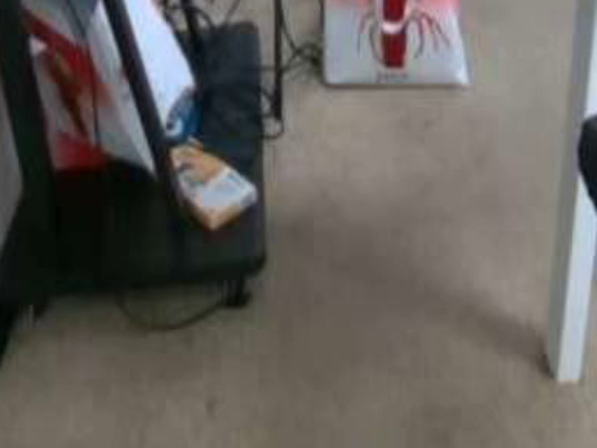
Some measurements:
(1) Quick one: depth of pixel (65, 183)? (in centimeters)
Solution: The depth is 123.1 centimeters.
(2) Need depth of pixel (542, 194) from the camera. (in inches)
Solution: I'd estimate 50.2 inches.
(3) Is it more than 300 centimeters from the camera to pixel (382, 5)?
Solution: No.
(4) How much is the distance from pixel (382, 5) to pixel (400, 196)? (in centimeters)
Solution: Around 31.5 centimeters.
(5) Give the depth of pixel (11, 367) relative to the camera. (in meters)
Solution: I'd estimate 1.075 meters.
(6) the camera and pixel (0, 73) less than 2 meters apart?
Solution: Yes.
